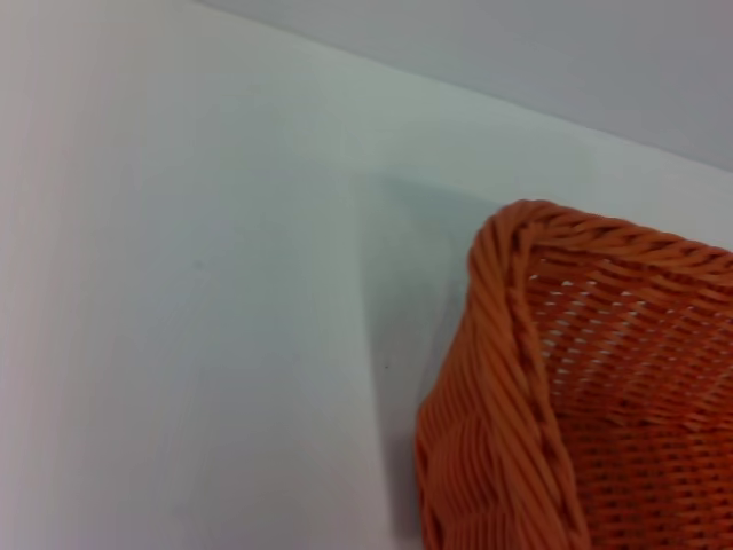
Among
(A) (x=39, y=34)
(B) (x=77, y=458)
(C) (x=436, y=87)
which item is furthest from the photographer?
(C) (x=436, y=87)

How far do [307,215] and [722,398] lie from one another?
0.193m

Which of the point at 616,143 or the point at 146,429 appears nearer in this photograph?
the point at 146,429

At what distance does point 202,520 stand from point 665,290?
17.8cm

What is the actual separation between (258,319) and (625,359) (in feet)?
0.476

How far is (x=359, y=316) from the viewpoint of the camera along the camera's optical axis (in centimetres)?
27.5

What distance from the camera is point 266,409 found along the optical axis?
0.238 m

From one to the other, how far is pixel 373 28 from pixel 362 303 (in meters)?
0.151

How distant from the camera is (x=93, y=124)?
26.3 centimetres

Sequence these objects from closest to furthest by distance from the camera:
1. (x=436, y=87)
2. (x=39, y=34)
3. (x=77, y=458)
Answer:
(x=77, y=458) → (x=39, y=34) → (x=436, y=87)

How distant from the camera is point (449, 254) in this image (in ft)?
1.035

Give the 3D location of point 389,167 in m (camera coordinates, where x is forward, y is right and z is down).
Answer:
(0.326, 0.015, -0.052)

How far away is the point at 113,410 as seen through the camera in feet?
0.706

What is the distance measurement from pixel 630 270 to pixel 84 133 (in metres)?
0.202

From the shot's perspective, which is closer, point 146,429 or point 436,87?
point 146,429

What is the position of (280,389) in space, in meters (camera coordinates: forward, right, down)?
(0.244, -0.028, 0.039)

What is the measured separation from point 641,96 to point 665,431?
0.677ft

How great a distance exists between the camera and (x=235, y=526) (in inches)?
8.44

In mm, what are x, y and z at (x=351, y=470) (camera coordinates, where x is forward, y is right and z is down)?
(241, -3, 66)

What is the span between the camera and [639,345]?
272 millimetres

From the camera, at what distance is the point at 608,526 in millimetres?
264

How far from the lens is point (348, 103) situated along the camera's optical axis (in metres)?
0.336

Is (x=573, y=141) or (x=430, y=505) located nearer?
(x=430, y=505)
